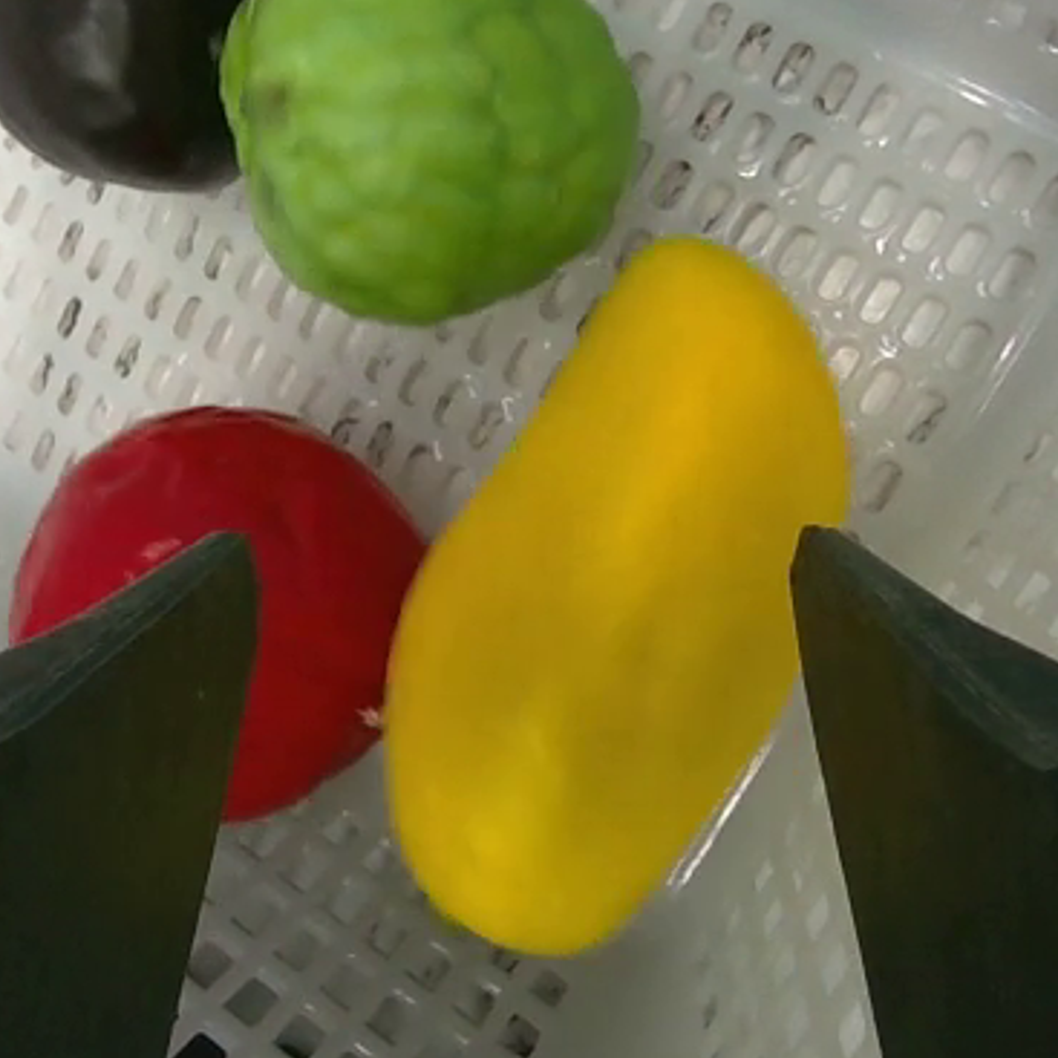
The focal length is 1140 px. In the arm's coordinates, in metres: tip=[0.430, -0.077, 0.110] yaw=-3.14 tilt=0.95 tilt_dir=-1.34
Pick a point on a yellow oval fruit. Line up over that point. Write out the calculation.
Yellow oval fruit: pixel (598, 652)
Spot straight below the gripper: (558, 553)
Gap right in the picture ≈ 0.006 m
Gap up in the picture ≈ -0.014 m
Picture right, in the arm's axes = (cos(yaw), sin(yaw)) = (cos(-3.14), sin(-3.14)) = (-1.000, -0.002)
Picture up, in the arm's axes = (-sin(yaw), cos(yaw)) = (0.002, -1.000)
Move = gap right × picture right + gap up × picture up = 0.006 × (-1.000, -0.002) + (-0.014) × (0.002, -1.000) = (-0.006, 0.014) m
New position = tip + move = (0.430, -0.077) + (-0.006, 0.014) = (0.424, -0.063) m
Distance to move = √((-0.006)² + 0.014²) = 0.015 m
Already lined up (within 0.02 m)? 0.015 < 0.02, so yes
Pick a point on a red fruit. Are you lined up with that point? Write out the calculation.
Red fruit: pixel (200, 471)
Spot straight below the gripper: (558, 553)
Gap right in the picture ≈ -0.065 m
Gap up in the picture ≈ 0.013 m
Picture right, in the arm's axes = (cos(yaw), sin(yaw)) = (cos(-3.14), sin(-3.14)) = (-1.000, -0.002)
Picture up, in the arm's axes = (-sin(yaw), cos(yaw)) = (0.002, -1.000)
Move = gap right × picture right + gap up × picture up = -0.065 × (-1.000, -0.002) + 0.013 × (0.002, -1.000) = (0.065, -0.013) m
New position = tip + move = (0.430, -0.077) + (0.065, -0.013) = (0.495, -0.090) m
Distance to move = √(0.065² + (-0.013)²) = 0.066 m
Lined up (within 0.02 m)? 0.066 ≥ 0.02, so no
